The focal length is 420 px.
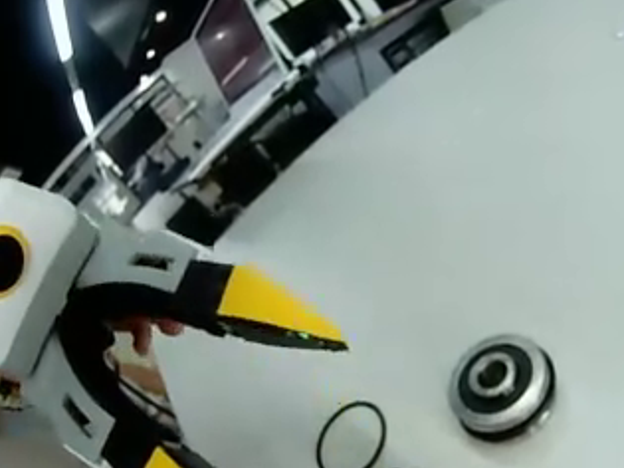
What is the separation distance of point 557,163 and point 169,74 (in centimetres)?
537.7

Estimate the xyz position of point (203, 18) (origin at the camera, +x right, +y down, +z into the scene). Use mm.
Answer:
(-262, -479, 827)

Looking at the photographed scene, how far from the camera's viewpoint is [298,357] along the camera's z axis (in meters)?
0.269

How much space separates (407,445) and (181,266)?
0.402 feet

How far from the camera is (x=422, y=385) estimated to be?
183 millimetres

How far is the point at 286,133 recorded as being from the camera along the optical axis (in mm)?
3016

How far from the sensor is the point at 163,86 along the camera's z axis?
4.822 meters

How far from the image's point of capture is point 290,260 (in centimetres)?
39.3

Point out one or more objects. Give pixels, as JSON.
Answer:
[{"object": "loose black rubber ring", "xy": [349, 443]}]

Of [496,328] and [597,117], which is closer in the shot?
[496,328]

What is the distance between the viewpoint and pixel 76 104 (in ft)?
13.710

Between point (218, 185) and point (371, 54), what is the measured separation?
2.147m

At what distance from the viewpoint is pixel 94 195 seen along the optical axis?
15.203ft

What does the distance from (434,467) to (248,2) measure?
72.1 cm

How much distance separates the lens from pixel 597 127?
243 millimetres

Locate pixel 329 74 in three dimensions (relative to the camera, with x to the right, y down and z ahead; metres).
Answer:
(0.061, -0.871, 2.176)

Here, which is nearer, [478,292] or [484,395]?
[484,395]

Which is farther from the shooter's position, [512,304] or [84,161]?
[84,161]
